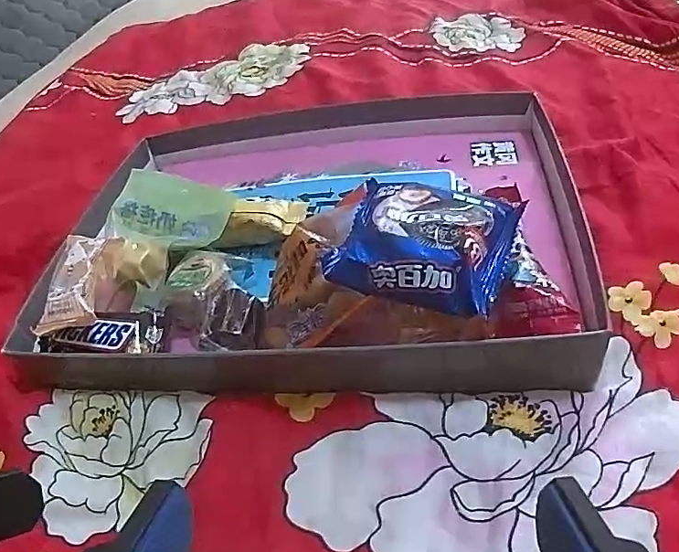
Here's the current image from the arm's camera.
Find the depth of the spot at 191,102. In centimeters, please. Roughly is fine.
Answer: 52
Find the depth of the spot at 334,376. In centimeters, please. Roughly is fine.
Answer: 24
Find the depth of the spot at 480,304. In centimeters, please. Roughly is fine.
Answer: 21
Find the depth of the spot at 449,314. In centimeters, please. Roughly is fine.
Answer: 22
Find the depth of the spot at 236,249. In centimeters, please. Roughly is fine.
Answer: 33
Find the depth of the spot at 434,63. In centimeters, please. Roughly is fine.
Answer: 47
